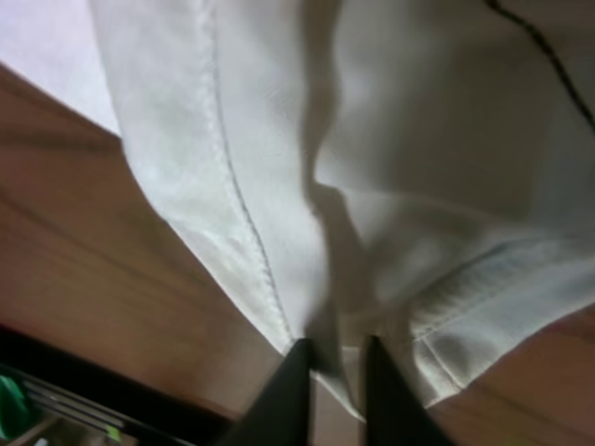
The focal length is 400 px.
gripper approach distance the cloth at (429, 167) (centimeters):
3
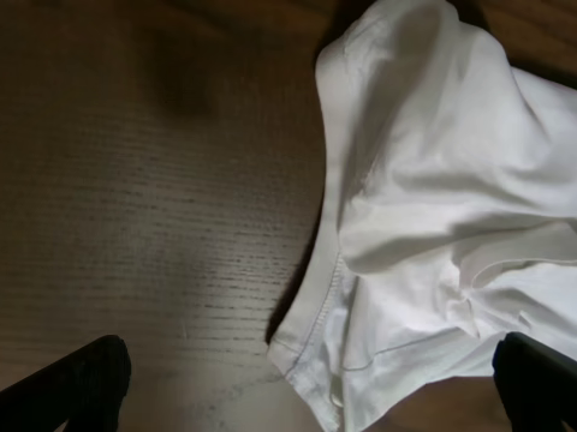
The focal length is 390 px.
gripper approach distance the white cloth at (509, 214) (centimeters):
12
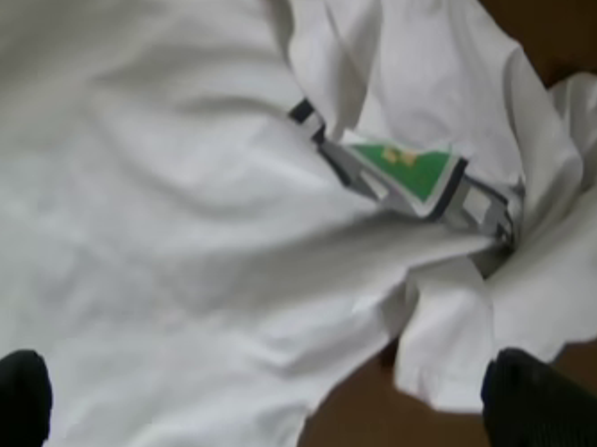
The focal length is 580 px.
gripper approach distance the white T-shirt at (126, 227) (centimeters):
16
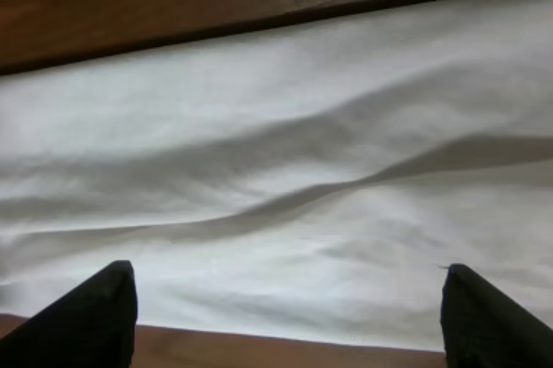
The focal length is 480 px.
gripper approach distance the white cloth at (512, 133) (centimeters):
7
